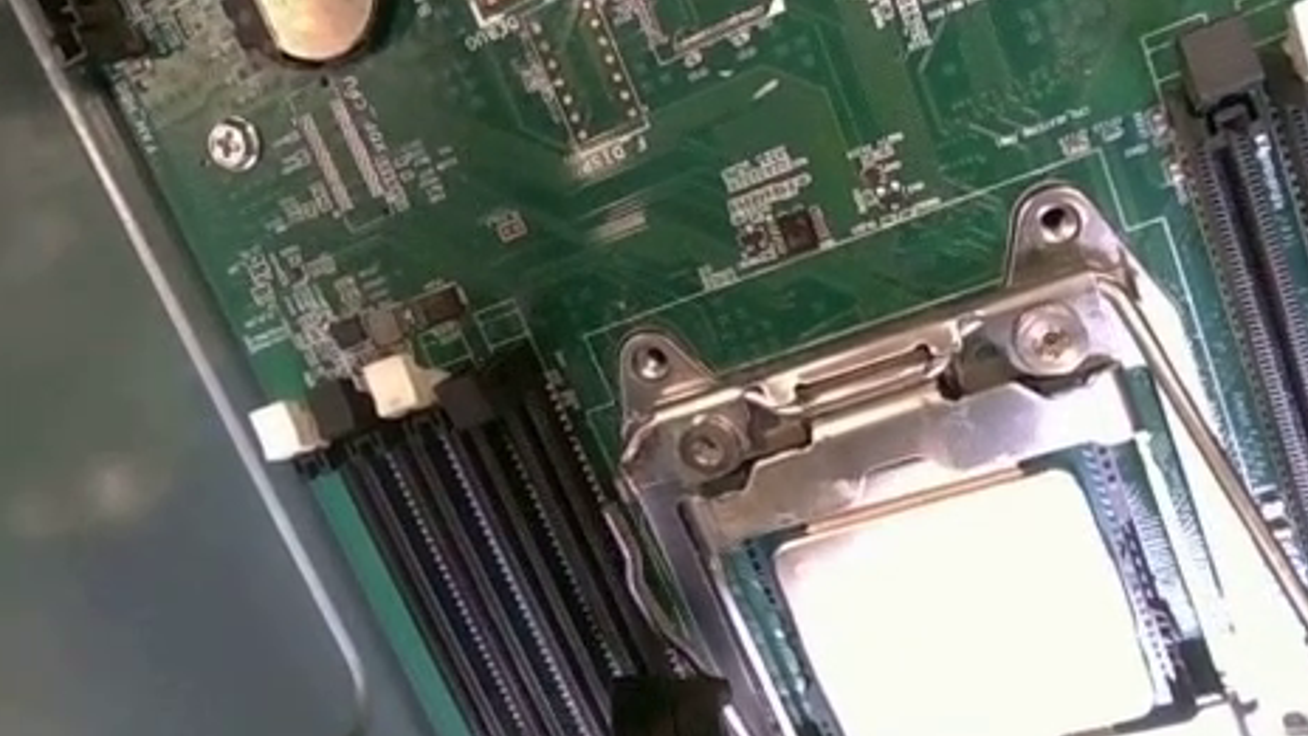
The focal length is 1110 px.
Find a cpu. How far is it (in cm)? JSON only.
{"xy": [965, 624], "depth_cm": 15.1}
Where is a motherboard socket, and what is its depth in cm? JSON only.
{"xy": [880, 396], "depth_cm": 14.6}
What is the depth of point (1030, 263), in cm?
14.1
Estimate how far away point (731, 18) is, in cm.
14.2
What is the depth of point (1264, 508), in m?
0.141
